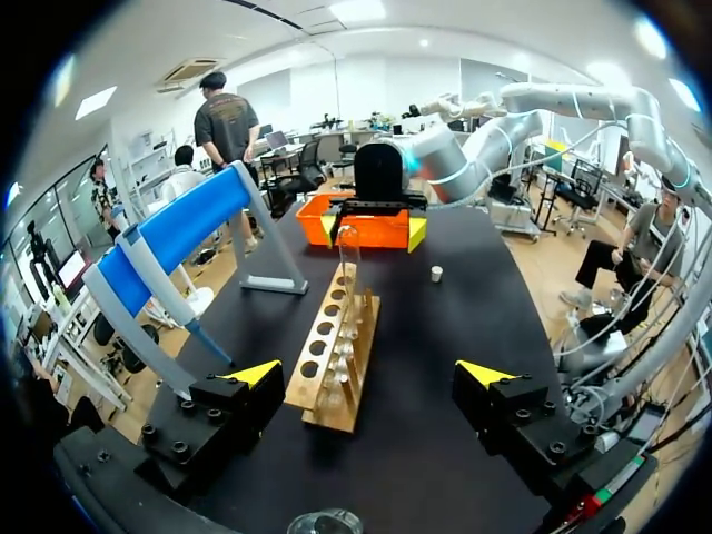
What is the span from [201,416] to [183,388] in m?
0.217

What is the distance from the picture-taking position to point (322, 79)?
12.162 ft

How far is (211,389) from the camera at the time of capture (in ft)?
0.203

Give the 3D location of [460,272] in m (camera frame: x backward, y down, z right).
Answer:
(-0.487, -0.014, 0.202)

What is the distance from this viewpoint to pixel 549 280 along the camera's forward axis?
1.531 meters

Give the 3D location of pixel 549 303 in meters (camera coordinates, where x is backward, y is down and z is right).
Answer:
(-1.353, 0.180, 1.334)

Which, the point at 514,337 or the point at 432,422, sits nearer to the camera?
the point at 432,422

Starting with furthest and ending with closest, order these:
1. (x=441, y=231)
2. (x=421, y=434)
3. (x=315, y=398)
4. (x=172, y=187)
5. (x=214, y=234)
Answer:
1. (x=214, y=234)
2. (x=172, y=187)
3. (x=441, y=231)
4. (x=421, y=434)
5. (x=315, y=398)

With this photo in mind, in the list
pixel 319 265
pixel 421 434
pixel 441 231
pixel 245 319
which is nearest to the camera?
pixel 421 434

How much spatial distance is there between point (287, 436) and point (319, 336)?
0.495 ft

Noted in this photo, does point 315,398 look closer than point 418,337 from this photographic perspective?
Yes

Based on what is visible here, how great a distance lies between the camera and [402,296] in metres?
0.444

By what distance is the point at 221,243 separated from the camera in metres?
2.263

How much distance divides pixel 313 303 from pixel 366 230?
8.22 inches

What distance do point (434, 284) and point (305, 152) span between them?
222.9cm

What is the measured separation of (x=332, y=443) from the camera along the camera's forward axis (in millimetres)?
247

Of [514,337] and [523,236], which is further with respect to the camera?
[523,236]

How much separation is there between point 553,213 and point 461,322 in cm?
343.1

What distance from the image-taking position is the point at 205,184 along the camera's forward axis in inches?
9.82

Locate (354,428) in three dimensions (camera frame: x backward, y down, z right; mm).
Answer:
(-263, 195, -17)

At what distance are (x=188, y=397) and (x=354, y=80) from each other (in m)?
5.528

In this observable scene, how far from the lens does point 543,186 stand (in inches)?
123.19

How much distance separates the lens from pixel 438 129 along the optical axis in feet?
1.153
